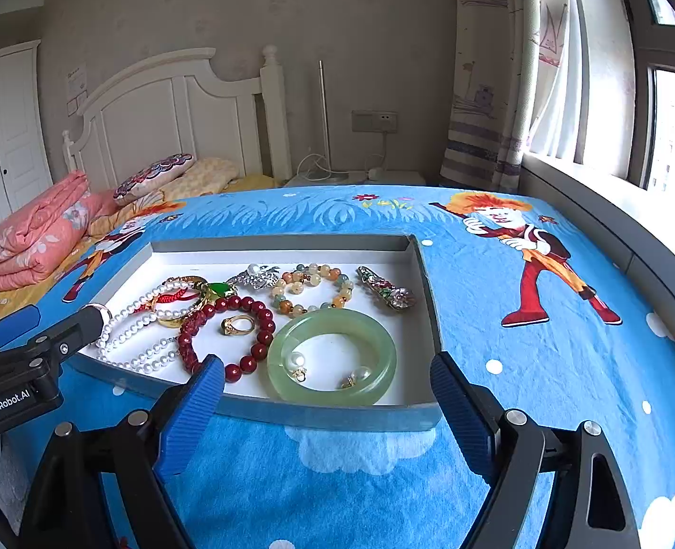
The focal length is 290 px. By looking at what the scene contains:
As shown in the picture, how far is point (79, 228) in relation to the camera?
0.838m

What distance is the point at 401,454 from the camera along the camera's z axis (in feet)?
0.429

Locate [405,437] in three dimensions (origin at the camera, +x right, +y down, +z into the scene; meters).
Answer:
(0.038, 0.088, 0.139)

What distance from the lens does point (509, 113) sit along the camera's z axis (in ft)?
1.601

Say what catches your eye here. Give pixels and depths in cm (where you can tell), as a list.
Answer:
- small gold ring (236,324)
- dark red bead bracelet (262,336)
- translucent pale-green jade bangle (376,347)
- blue cartoon-print bedspread (517,347): 18.1 cm

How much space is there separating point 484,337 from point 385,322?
0.252 ft

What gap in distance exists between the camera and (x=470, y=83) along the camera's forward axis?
0.652 m

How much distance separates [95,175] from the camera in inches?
48.91

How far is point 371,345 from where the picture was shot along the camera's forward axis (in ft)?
0.592

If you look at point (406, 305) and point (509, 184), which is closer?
point (406, 305)

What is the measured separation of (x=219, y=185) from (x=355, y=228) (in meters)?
0.873

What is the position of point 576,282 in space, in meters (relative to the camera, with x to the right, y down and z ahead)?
(0.257, 0.006, 0.236)

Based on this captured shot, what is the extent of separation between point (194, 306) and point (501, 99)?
2.827 ft

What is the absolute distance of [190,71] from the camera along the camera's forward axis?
0.926 m

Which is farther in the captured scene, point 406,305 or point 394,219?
point 394,219

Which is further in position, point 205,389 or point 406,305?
point 406,305

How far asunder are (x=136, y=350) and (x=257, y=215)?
0.262 m

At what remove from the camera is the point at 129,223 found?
1.491 feet
